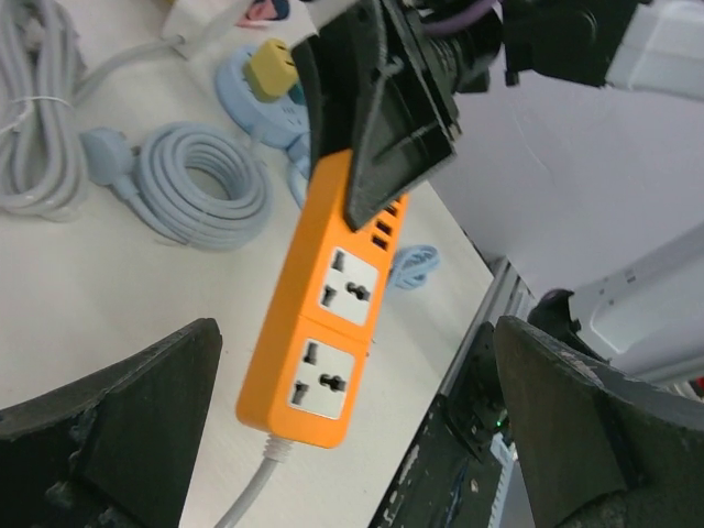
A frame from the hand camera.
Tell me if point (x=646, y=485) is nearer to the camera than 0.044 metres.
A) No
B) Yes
A
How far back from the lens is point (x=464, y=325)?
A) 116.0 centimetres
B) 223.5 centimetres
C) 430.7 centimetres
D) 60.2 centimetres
D
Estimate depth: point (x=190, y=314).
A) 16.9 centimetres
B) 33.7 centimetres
B
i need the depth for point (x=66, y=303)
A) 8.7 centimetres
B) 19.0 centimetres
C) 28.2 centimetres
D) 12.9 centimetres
C
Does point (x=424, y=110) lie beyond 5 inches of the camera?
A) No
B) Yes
B
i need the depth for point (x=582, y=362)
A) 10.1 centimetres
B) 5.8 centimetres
A
